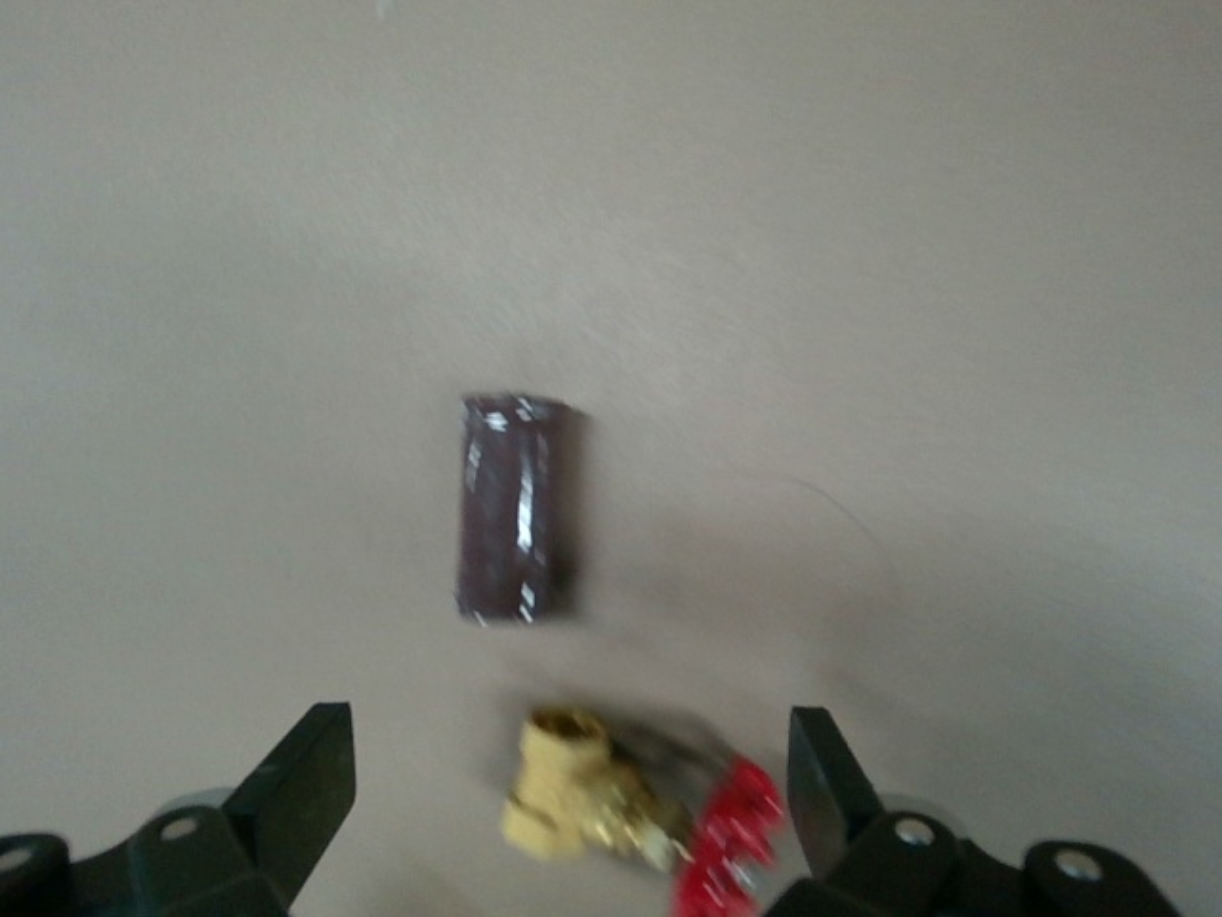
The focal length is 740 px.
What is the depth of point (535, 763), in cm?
20.4
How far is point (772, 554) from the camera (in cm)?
21.2
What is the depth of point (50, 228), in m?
0.256
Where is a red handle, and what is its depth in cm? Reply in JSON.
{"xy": [728, 843], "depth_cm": 17.5}
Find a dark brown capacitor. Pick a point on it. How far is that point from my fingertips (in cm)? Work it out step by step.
Where the fingertips would meet: pixel (570, 746), depth ≈ 16.4 cm
Dark brown capacitor: pixel (512, 507), depth ≈ 20.5 cm
Ahead = object depth - fingertip depth = 20.5 - 16.4 = 4.1 cm
Right of the fingertips ≈ -1.8 cm
Down from the fingertips ≈ -5.1 cm
Straight-line distance = √(ahead² + right² + down²) = √(4.1² + (-1.8)² + (-5.1)²) = 6.8 cm
